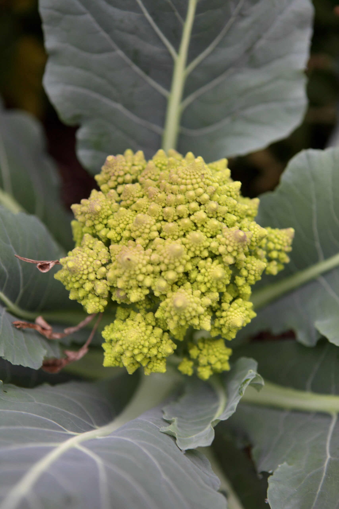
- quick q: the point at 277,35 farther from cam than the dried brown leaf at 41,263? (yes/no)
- Yes
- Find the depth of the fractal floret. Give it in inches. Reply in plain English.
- The fractal floret sits 11.4 inches from the camera.
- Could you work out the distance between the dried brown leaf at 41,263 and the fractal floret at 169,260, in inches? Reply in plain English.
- As the crow flies, the dried brown leaf at 41,263 to the fractal floret at 169,260 is 3.0 inches.
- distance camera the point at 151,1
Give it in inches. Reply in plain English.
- The camera is separated from the point at 151,1 by 13.5 inches.
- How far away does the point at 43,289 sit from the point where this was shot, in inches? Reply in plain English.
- As far as I can tell, the point at 43,289 is 13.4 inches from the camera.
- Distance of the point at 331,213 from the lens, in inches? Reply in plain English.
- The point at 331,213 has a depth from the camera of 13.6 inches.
